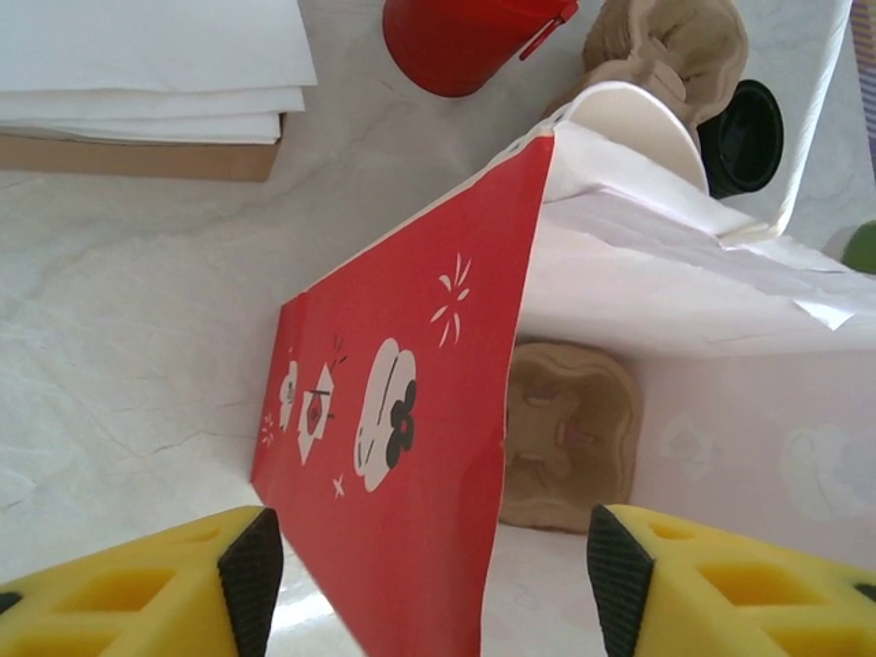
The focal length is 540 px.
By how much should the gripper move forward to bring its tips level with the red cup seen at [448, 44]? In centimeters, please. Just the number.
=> 31.5
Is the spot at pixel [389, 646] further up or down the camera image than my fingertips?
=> down
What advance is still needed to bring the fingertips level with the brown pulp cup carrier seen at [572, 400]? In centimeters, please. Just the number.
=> 22.9
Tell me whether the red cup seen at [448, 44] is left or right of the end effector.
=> right
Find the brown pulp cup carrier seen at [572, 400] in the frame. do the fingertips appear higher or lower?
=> lower
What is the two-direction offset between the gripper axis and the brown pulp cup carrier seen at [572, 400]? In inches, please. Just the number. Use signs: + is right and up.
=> [3.7, -4.9]
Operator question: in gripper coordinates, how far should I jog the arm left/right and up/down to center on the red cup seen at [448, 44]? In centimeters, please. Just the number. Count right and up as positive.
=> [1.1, 8.7]
